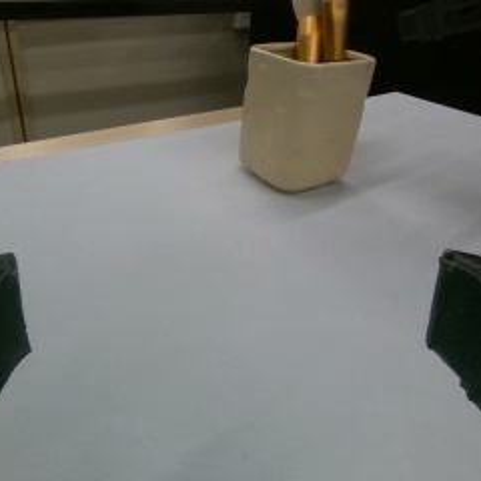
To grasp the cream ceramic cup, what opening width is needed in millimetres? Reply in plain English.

The cream ceramic cup measures 97 mm across.

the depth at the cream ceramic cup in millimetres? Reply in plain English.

The photo places the cream ceramic cup at a depth of 327 mm.

